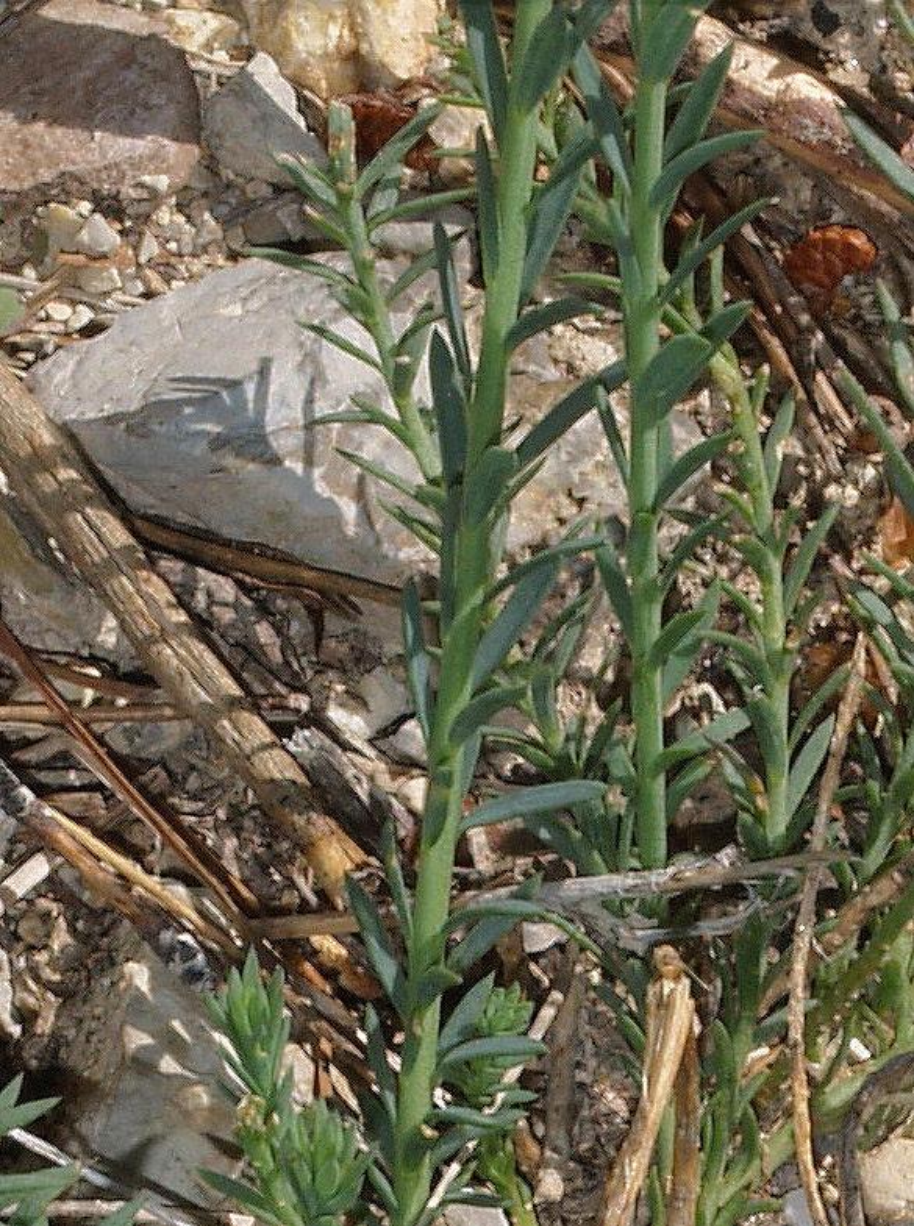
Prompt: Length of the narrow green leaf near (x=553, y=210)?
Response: 0.018 meters

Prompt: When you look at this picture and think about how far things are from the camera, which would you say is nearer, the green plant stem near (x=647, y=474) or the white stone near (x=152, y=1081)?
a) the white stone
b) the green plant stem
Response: b) the green plant stem

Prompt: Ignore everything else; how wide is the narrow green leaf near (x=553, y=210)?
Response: 0.004 meters

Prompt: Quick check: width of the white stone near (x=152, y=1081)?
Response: 0.019 meters

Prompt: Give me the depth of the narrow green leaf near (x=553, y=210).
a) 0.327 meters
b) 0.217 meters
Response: b) 0.217 meters

